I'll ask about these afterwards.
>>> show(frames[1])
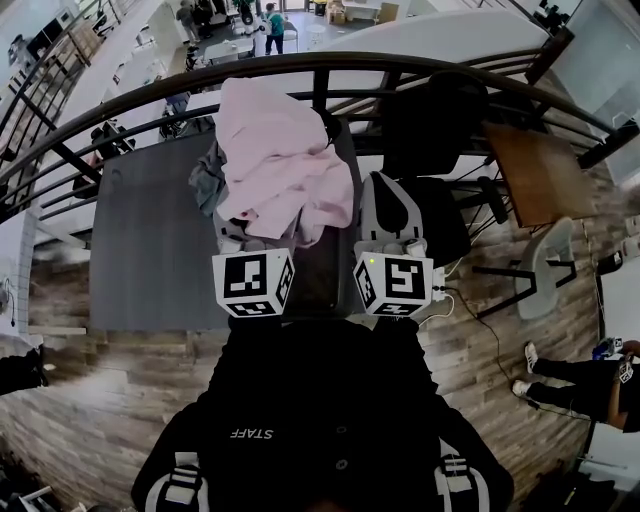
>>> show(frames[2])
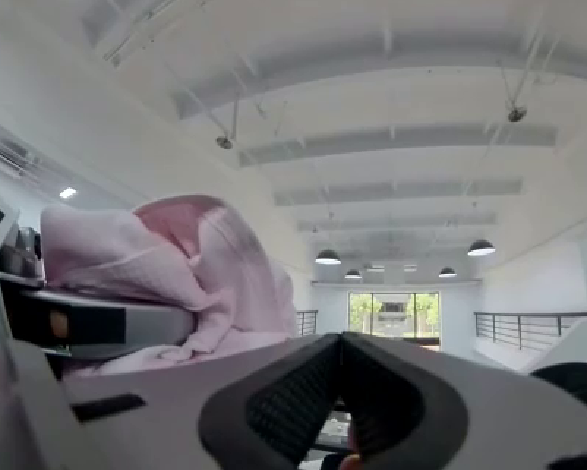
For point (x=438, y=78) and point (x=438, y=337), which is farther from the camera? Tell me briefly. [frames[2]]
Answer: Point (x=438, y=337) is deeper.
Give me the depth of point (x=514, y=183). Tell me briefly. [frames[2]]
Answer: It's 9.9 ft away.
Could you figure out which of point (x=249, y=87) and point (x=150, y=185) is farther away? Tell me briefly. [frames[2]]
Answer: point (x=150, y=185)
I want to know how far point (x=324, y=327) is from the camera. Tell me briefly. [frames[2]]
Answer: 22.8 ft, roughly.
